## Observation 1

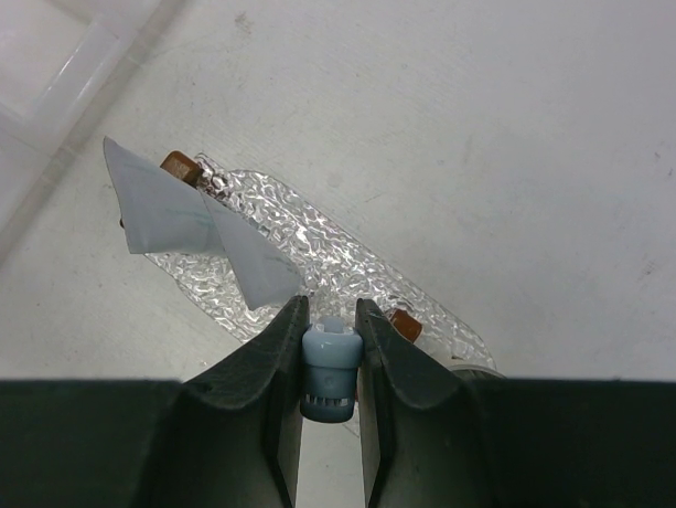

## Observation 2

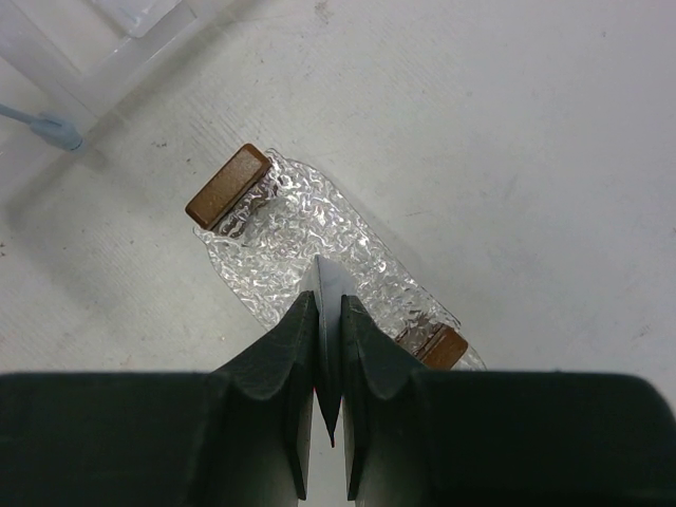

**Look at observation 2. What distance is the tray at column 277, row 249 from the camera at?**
33.4 cm

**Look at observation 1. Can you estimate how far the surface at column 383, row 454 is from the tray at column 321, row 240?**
26.1 cm

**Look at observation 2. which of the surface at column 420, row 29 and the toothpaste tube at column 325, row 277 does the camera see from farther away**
the surface at column 420, row 29

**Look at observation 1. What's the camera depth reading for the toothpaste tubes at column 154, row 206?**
18.6 cm

